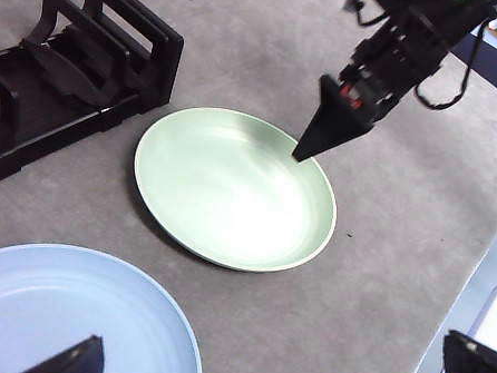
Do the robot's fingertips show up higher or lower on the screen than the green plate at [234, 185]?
lower
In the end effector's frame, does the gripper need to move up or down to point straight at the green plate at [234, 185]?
down
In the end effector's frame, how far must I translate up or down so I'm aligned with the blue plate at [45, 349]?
down by 11.5 cm
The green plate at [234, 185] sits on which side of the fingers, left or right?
left
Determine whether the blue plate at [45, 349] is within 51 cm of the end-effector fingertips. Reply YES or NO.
YES
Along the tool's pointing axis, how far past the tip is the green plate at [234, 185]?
38.0 cm
